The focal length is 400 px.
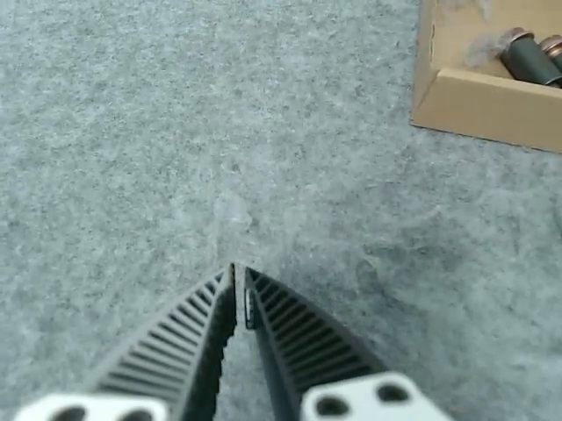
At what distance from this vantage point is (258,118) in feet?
0.765

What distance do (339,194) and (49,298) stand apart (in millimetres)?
154

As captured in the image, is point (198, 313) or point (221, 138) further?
point (221, 138)

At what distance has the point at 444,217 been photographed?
208 millimetres

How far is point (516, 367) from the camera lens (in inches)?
7.02

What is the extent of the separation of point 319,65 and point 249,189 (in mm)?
96

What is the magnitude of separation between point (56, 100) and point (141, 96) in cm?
5.2

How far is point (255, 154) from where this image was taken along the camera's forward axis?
224 millimetres

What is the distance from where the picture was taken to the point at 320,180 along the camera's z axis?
21.7cm

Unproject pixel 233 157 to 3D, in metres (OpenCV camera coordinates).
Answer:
(-0.026, -0.032, 0.223)

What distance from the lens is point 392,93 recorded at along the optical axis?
0.241 metres

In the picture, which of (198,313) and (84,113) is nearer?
(198,313)

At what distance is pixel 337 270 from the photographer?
0.197 metres

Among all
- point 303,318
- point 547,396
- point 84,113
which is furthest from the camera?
point 84,113

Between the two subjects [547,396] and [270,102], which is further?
[270,102]

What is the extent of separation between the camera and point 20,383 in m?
0.177

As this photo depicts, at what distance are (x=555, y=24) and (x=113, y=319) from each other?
32.8 centimetres

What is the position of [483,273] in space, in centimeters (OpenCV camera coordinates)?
(10.0, 2.9, 19.6)

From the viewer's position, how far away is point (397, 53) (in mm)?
255

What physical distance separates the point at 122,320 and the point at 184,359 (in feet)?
0.382

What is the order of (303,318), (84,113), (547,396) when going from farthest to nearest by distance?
(84,113) → (547,396) → (303,318)

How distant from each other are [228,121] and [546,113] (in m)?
0.169

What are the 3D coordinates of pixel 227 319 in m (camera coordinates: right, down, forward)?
(-0.015, 0.030, 0.114)
